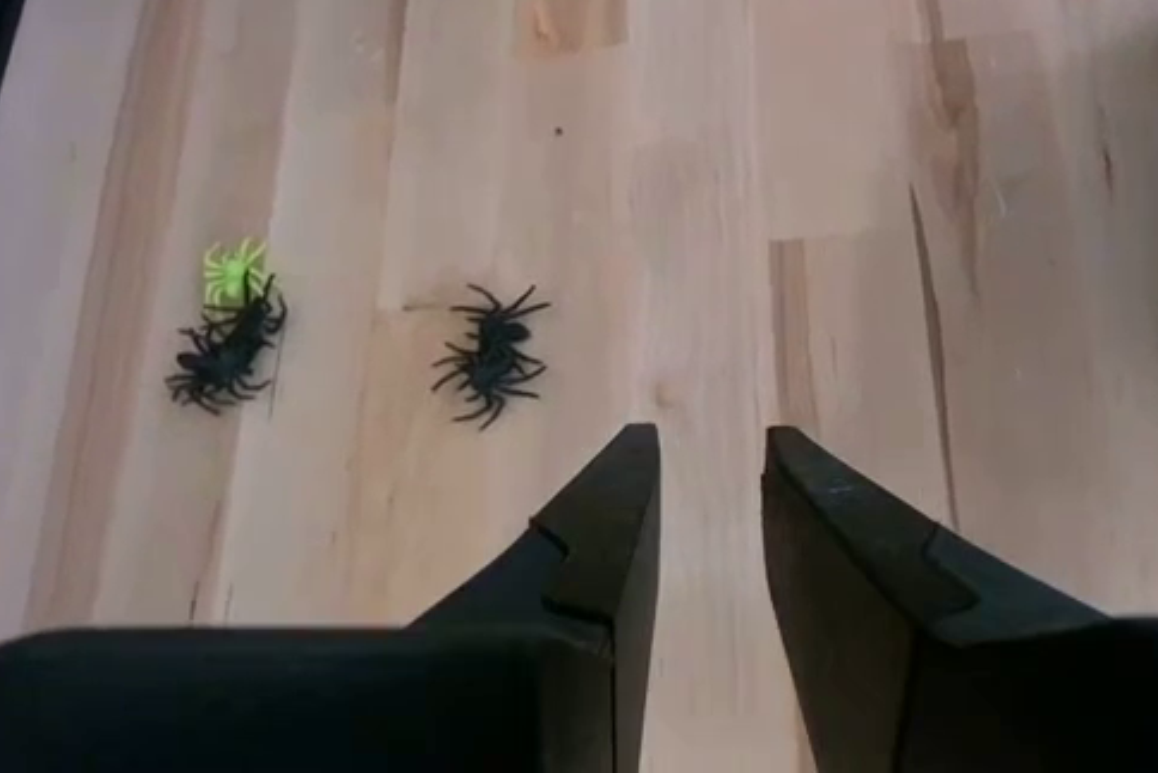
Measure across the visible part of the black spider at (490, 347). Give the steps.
True size: about 4.1 cm
Edges: (484, 427), (494, 298)
Size in pixels = sqrt((494 - 484)^2 + (427 - 298)^2) = 129 px
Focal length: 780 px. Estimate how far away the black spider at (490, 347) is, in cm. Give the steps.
Depth = focal length * true size / size in pixels = 780 * 4.1 / 129 = 24.8 cm
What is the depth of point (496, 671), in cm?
3.6
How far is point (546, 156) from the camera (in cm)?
26.3
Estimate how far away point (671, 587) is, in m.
0.214
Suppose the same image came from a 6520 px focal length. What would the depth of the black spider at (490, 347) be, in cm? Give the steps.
Depth = focal length * true size / size in pixels = 6520 * 4.1 / 129 = 207.2 cm
